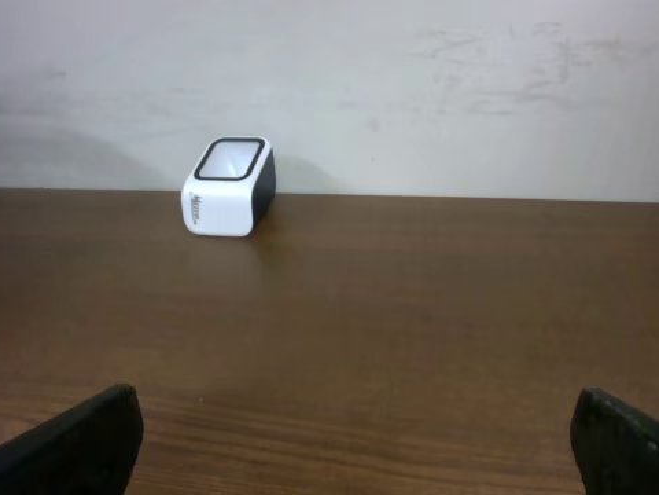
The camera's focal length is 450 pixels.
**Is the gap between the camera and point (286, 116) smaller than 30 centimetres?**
No

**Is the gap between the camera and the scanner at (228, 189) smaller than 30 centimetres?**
No

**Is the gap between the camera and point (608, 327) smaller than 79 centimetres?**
Yes

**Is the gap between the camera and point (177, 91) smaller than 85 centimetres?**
Yes

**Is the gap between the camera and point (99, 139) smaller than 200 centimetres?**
Yes

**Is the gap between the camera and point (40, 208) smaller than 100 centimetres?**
Yes

